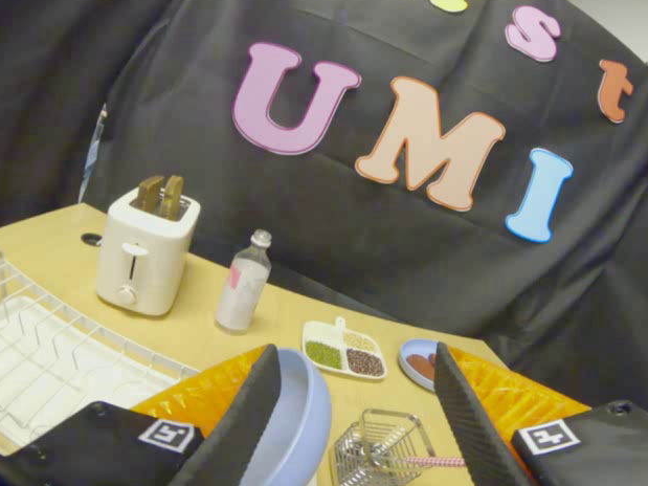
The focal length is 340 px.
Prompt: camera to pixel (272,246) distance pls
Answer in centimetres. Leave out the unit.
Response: 86.6

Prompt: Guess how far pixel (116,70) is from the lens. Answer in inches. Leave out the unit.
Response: 26.4

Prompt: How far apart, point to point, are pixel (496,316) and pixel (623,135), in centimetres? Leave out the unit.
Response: 85.9

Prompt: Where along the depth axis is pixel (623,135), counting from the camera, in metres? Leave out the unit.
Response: 0.785

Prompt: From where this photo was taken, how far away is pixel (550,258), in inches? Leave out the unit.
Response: 32.7

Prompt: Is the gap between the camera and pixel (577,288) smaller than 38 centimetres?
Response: nope

